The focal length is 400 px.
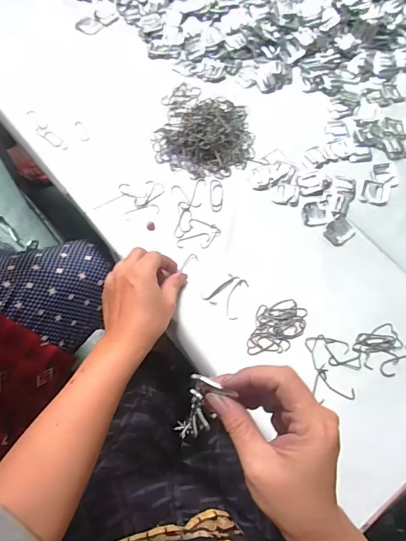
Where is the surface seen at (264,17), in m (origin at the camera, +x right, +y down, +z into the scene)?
(0.089, -0.372, 0.649)

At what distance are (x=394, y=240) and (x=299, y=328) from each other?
0.177m

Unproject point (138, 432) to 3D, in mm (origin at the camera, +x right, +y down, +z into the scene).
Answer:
(-104, 262, 610)

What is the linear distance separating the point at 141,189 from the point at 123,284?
0.174m

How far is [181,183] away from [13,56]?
352 millimetres

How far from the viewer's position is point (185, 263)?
481 mm

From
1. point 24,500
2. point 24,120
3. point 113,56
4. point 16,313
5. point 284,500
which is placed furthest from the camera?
point 113,56

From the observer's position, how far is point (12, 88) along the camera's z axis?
0.608 metres

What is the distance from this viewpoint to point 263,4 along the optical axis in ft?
2.155

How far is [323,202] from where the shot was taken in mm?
524

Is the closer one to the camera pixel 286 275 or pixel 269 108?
pixel 286 275

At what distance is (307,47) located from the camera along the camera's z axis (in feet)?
2.106

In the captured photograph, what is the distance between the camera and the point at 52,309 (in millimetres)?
540

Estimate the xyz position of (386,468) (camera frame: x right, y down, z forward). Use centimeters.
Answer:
(18.6, 20.2, 39.1)

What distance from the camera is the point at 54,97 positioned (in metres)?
0.605

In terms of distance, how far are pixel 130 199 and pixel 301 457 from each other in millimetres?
387

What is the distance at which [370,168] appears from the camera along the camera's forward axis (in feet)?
1.828

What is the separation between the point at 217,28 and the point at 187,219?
333 mm

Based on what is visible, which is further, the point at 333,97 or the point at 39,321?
the point at 333,97

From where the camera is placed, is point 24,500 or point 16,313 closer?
point 24,500

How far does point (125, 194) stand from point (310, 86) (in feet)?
1.053

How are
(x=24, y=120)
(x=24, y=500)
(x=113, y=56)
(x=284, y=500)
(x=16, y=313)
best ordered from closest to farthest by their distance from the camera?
(x=284, y=500) < (x=24, y=500) < (x=16, y=313) < (x=24, y=120) < (x=113, y=56)

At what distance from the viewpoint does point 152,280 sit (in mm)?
405
